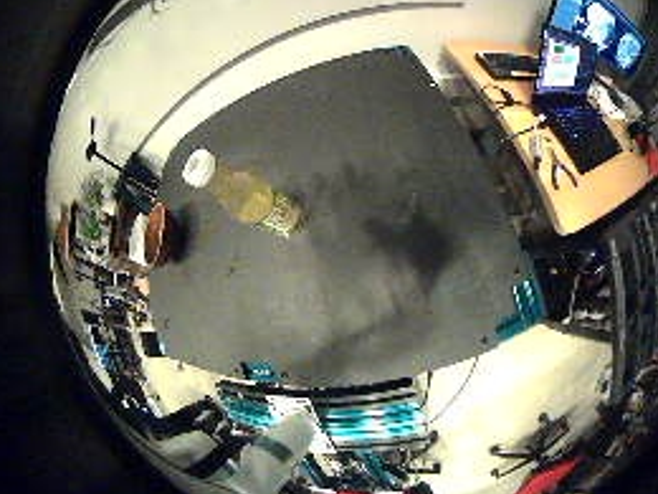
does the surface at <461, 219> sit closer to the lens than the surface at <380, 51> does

yes

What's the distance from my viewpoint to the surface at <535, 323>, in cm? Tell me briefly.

21.5 centimetres, roughly.

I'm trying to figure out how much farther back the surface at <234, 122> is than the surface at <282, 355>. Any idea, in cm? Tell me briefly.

Around 22.1 centimetres deeper.

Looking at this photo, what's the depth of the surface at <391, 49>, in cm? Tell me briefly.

Roughly 41.9 centimetres.

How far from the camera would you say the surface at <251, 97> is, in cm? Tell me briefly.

59.5 centimetres, roughly.

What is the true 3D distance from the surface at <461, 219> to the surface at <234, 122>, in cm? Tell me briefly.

Straight line: 76.4 centimetres.

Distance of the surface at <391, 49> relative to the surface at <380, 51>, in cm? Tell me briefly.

Roughly 4.0 centimetres.

